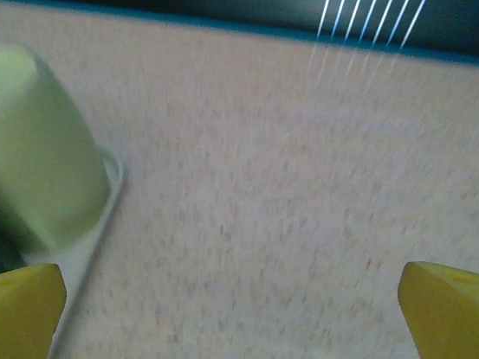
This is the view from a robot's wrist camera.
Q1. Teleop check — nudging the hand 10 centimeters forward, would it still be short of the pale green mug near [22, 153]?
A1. No

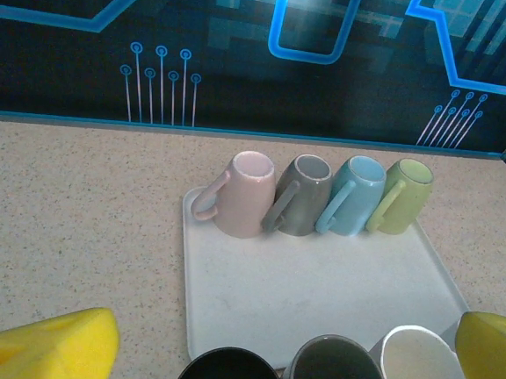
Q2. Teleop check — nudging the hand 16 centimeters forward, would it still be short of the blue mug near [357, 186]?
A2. Yes

